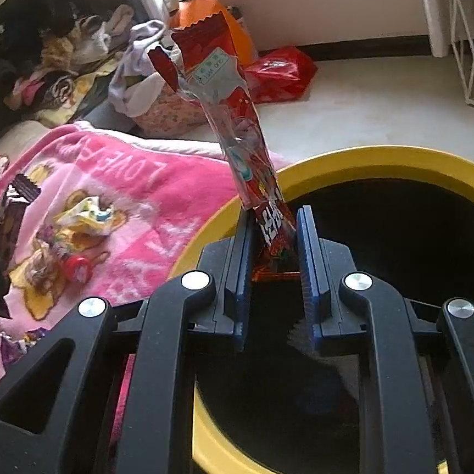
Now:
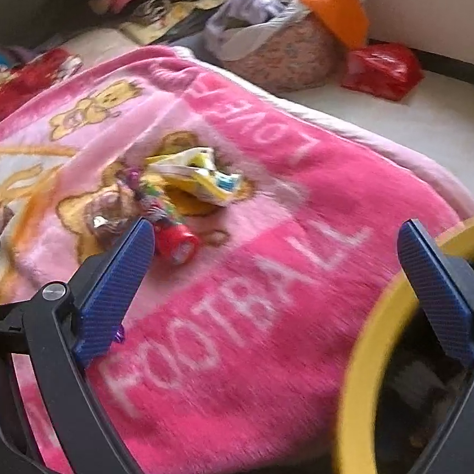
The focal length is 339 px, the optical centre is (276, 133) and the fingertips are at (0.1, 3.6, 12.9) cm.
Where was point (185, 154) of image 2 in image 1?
[78, 205]
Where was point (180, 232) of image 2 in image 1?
[76, 259]
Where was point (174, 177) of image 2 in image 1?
[73, 225]
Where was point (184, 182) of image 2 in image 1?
[79, 226]
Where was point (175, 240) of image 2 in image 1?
[73, 266]
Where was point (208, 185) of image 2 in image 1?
[90, 222]
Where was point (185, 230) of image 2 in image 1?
[79, 257]
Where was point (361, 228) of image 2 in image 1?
[192, 219]
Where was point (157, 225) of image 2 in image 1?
[62, 260]
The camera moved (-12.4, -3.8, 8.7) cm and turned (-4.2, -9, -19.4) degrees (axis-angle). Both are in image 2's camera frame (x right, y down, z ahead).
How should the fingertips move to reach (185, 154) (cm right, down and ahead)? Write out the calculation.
Same point in image 1: (78, 205)
Lens distortion: too large to triangulate
Depth by eye ≈ 36.4 cm
Right of the camera ≈ -10.0 cm
Down from the camera ≈ 2.3 cm
Offset = (right, down, depth) − fingertips = (-10.0, 2.3, 36.4) − (0.1, 3.6, 12.9) = (-10.1, -1.3, 23.5) cm
Between the fingers? no
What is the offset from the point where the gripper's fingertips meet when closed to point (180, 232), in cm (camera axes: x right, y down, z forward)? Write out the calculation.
Same point in image 1: (76, 259)
Lens distortion: too large to triangulate
Depth by eye ≈ 26.2 cm
Right of the camera ≈ -7.8 cm
Down from the camera ≈ 8.1 cm
Offset = (right, down, depth) − fingertips = (-7.8, 8.1, 26.2) − (0.1, 3.6, 12.9) = (-7.9, 4.5, 13.3) cm
Between the fingers? no
